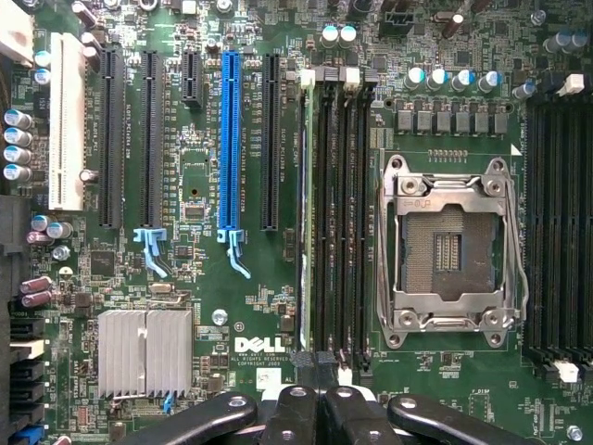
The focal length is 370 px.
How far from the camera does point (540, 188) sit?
20.1cm

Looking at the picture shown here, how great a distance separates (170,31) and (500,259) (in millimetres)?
218

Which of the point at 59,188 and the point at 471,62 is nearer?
the point at 59,188

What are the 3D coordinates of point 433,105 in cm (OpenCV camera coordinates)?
(7.5, -6.7, 19.9)

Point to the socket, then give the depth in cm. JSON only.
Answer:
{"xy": [449, 246], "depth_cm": 19.8}

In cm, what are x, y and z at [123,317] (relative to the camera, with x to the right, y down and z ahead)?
(-8.8, 4.6, 18.5)

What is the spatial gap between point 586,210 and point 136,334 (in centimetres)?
25.2

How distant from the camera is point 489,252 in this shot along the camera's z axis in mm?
199

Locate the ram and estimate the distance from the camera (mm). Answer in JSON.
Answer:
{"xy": [304, 212], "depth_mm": 180}

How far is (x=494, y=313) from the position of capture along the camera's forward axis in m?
0.196

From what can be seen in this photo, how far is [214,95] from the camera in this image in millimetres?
195

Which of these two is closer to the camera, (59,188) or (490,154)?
(59,188)

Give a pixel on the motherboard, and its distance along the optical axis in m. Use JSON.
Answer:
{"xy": [199, 306], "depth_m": 0.195}

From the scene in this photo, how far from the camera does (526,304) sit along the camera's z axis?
19.9 cm

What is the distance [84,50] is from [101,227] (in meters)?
0.090

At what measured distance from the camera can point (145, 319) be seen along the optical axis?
18.7 centimetres

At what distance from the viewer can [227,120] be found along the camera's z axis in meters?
0.186

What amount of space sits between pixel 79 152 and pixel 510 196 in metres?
0.229

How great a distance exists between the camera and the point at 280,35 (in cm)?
19.6
